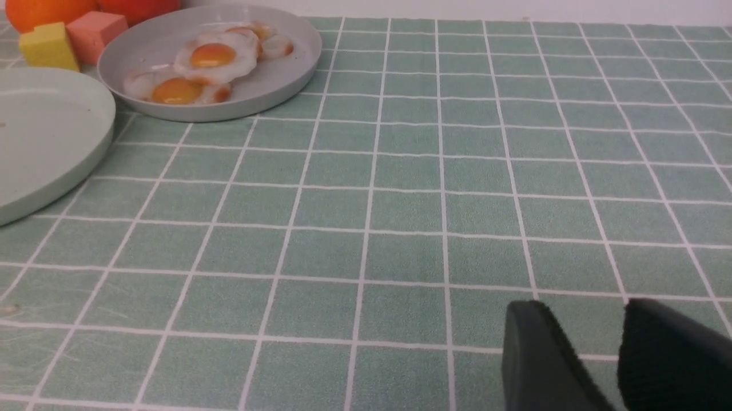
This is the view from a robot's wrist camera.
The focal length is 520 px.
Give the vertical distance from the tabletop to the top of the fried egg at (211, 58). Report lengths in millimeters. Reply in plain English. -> It reaches 24 millimeters.
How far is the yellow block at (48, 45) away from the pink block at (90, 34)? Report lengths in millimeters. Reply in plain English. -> I'd say 33 millimeters.
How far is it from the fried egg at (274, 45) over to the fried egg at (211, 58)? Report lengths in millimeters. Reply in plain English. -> That's roughly 68 millimeters.
